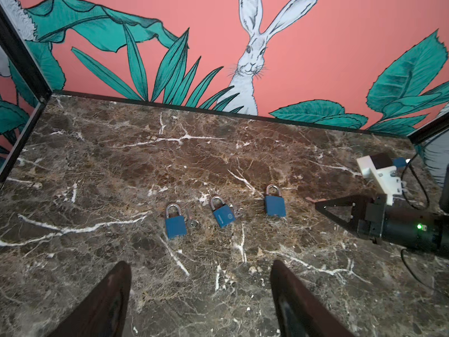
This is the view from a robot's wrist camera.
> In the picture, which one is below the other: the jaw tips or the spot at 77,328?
The spot at 77,328.
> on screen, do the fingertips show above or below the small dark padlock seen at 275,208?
Below.
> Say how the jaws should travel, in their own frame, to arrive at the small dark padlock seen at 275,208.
17.3 cm right, 18.6 cm down, 27.0 cm forward.
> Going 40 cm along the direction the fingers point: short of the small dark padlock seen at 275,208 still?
No.
